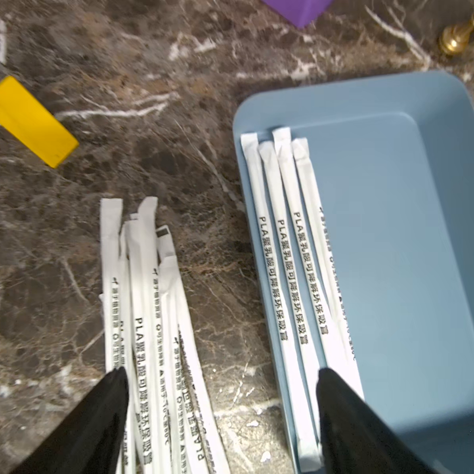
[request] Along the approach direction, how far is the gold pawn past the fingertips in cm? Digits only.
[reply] 23.0
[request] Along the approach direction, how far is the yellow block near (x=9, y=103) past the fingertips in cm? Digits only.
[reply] 14.2
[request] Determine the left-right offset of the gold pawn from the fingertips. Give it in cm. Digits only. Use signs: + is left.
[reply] -22.1
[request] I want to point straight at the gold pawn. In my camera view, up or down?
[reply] up
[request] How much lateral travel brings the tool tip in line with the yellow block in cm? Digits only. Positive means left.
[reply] 14.5
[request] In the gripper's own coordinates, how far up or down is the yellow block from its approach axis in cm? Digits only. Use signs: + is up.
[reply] 7.7
